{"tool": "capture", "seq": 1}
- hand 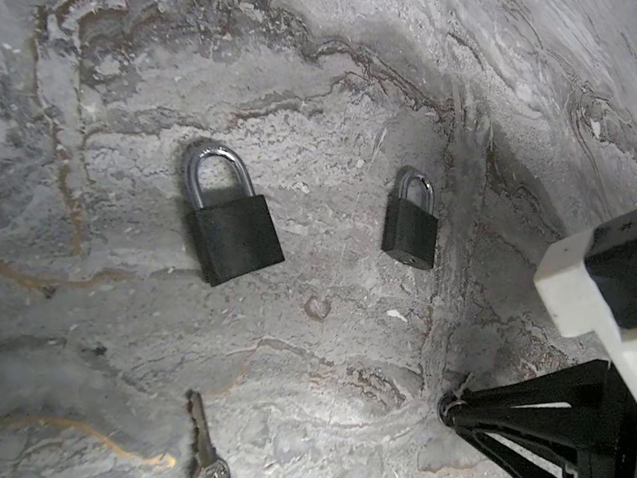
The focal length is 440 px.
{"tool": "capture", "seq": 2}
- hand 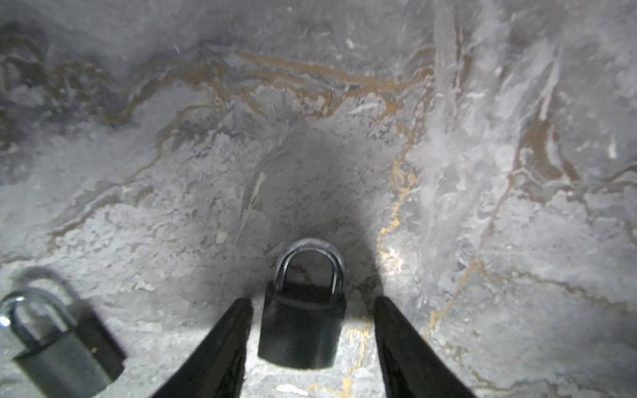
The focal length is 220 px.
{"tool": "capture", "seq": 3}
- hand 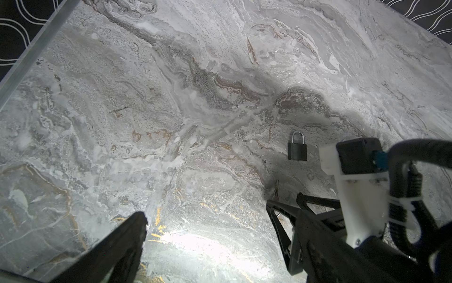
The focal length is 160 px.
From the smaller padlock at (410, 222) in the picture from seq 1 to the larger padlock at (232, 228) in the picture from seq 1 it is 4 inches.
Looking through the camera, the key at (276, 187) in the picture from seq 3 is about 11 inches away.
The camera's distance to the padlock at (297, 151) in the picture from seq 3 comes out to 11 inches.
